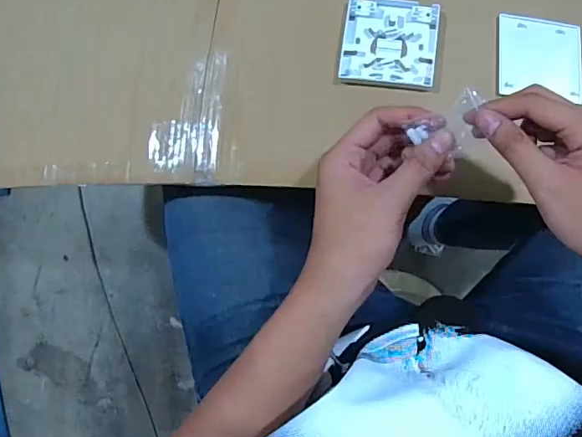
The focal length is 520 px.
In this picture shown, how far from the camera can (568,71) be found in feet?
1.412

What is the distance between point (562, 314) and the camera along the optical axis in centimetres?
41.9

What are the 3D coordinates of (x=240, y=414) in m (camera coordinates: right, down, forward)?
(-0.039, 0.133, 0.340)

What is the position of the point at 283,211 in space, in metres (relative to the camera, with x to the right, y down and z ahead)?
(-0.008, -0.007, 0.534)

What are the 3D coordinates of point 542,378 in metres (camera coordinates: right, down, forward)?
(0.172, 0.110, 0.312)

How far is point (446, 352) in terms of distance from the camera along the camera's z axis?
0.337 m

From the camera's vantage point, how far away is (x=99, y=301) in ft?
4.142

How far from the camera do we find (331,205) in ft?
1.146

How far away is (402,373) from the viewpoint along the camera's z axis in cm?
33.6

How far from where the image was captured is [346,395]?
0.312 m

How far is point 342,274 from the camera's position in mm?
338

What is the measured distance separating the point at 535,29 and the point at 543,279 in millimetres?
256

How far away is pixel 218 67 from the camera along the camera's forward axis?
0.492 m
